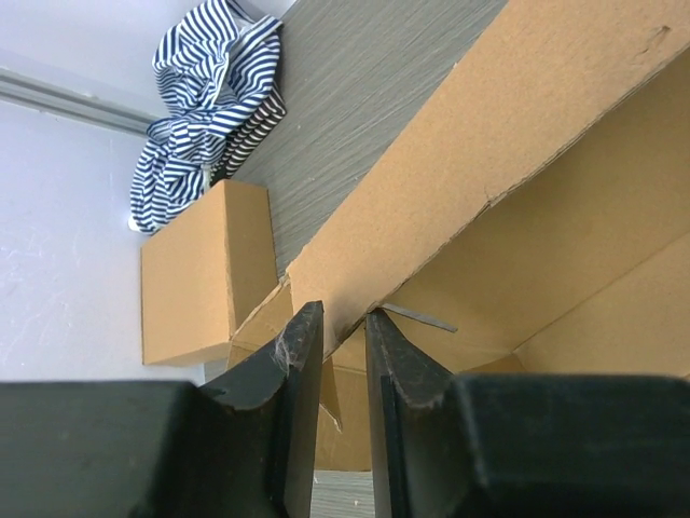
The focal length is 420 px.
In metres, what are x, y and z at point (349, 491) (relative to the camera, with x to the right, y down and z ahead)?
(0.004, 0.213, 0.389)

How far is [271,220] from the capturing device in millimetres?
510

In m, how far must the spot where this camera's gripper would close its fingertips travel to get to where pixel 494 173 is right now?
0.07

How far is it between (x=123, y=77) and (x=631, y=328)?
2.250ft

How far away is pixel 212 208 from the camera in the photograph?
0.48 meters

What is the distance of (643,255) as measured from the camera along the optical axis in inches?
9.13

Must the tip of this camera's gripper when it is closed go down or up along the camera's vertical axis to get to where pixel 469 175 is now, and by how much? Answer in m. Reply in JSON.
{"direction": "up", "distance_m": 0.042}

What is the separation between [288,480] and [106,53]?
0.67m

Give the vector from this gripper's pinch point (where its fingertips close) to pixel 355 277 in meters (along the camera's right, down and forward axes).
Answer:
(0.006, -0.011, 0.005)

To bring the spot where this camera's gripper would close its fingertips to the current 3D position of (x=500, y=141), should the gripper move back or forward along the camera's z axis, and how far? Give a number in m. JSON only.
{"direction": "back", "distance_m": 0.031}

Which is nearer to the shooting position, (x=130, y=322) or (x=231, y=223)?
(x=231, y=223)

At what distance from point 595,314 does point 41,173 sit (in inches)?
26.90

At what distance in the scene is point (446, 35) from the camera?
0.35 m

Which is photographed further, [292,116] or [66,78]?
[66,78]

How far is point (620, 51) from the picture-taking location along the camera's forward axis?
9.6 centimetres

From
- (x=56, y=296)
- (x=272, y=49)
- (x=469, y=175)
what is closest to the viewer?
(x=469, y=175)

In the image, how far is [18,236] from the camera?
1.787ft

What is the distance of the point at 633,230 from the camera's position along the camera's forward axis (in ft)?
0.68

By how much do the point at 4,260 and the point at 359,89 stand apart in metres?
0.49

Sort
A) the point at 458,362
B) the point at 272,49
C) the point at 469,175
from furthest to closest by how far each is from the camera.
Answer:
the point at 272,49, the point at 458,362, the point at 469,175

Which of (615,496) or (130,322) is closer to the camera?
(615,496)

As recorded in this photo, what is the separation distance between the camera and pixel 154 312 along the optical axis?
0.59m

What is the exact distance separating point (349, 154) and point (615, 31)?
33.3 centimetres

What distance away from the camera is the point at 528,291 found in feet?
0.75

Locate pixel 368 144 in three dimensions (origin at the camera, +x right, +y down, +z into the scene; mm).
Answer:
(21, -112, 406)

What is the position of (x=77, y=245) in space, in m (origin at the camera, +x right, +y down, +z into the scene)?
(-0.380, -0.022, 0.592)

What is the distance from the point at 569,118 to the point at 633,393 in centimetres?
8.9
